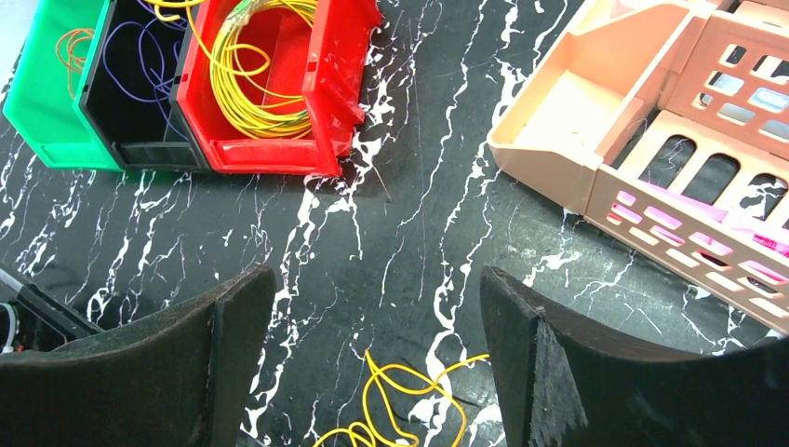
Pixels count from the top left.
If we want the gripper farther from the peach file tray at (634, 60), do we nudge it right or left?
left
If we want the gripper farther from the red bin at (319, 55), do we nudge it right or left?
right
Does pushing the gripper 0.2 meters ahead make its fingertips overshoot the peach file tray at (634, 60)? Write 1 for yes and 0 for no.
1
